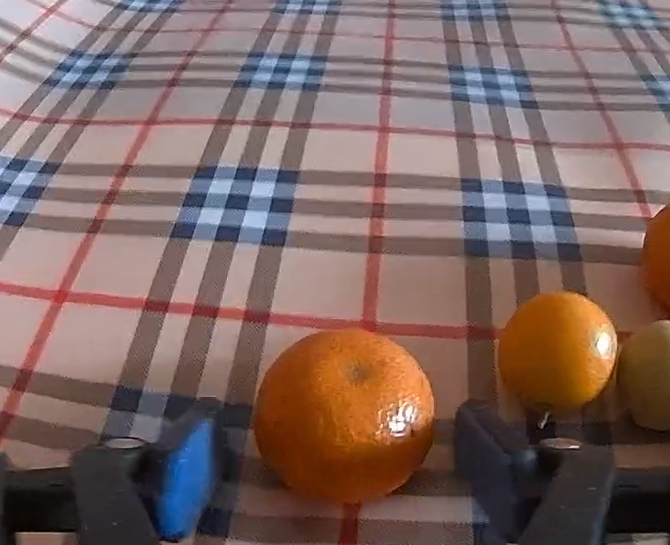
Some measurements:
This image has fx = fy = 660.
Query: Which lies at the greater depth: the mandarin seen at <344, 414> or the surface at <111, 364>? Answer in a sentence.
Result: Seen from the camera, of the mandarin seen at <344, 414> and the surface at <111, 364> the further one is the surface at <111, 364>.
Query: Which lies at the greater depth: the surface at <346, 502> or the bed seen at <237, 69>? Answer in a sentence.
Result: Seen from the camera, of the surface at <346, 502> and the bed seen at <237, 69> the further one is the bed seen at <237, 69>.
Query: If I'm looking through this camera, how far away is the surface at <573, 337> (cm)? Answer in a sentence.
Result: Seen from the camera, the surface at <573, 337> lies at a depth of 15.5 cm.
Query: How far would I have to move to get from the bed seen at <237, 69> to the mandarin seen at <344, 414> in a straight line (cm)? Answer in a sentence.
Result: The distance of the bed seen at <237, 69> from the mandarin seen at <344, 414> is about 20.9 cm.
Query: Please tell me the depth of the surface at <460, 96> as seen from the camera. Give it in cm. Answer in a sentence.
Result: Looking through the camera, the surface at <460, 96> is about 28.3 cm away.
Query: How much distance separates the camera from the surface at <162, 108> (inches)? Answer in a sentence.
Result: The estimated depth of the surface at <162, 108> from the camera is 10.8 in.
